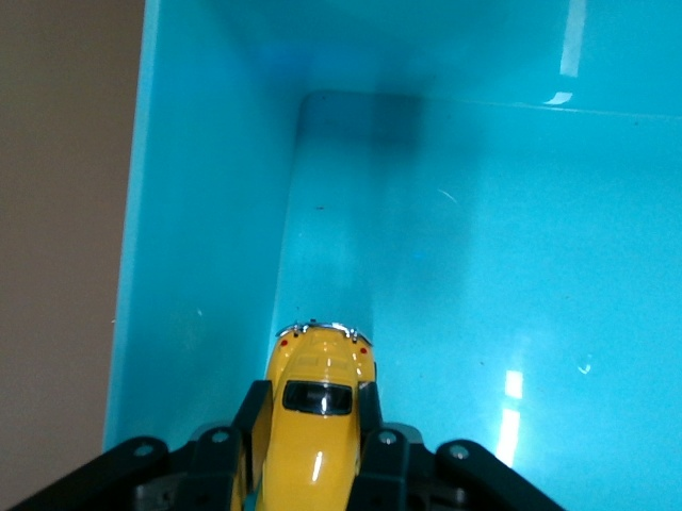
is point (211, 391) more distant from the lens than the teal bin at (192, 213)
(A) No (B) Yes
(B) Yes
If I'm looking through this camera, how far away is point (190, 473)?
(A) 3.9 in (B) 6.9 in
(A) 3.9 in
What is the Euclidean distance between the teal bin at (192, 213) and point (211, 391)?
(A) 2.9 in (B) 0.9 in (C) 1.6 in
(A) 2.9 in
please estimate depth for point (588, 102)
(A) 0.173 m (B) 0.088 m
(A) 0.173 m
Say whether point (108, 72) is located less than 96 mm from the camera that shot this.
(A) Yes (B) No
(B) No
